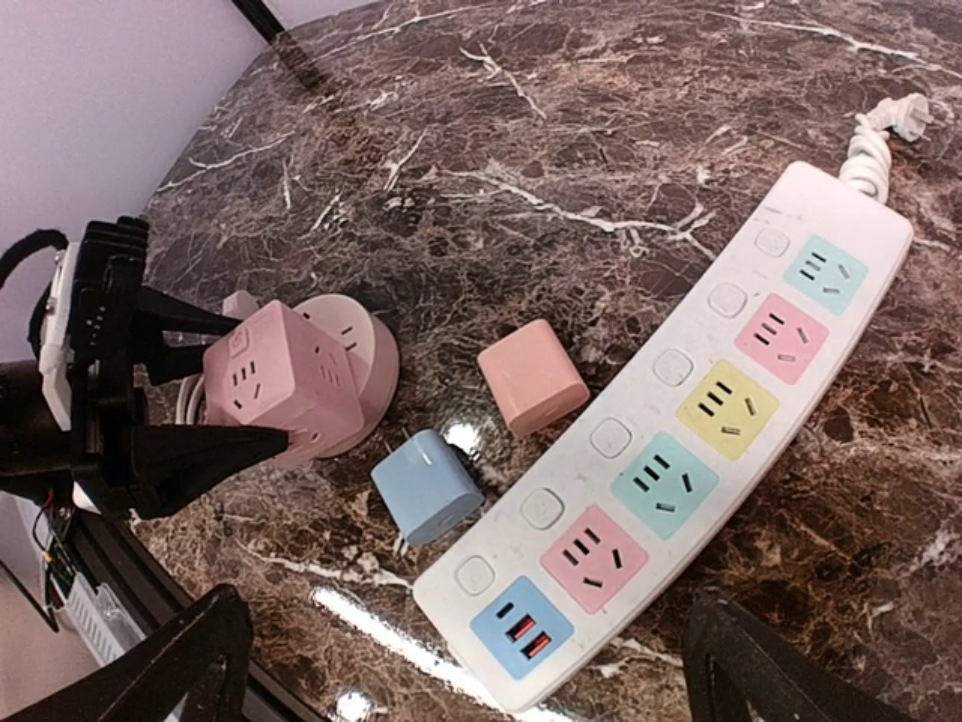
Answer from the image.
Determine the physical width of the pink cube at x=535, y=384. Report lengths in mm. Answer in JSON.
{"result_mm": 40}
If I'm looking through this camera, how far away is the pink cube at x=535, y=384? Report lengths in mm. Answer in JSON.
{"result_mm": 242}
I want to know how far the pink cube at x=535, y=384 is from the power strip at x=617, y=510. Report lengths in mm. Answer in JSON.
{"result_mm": 72}
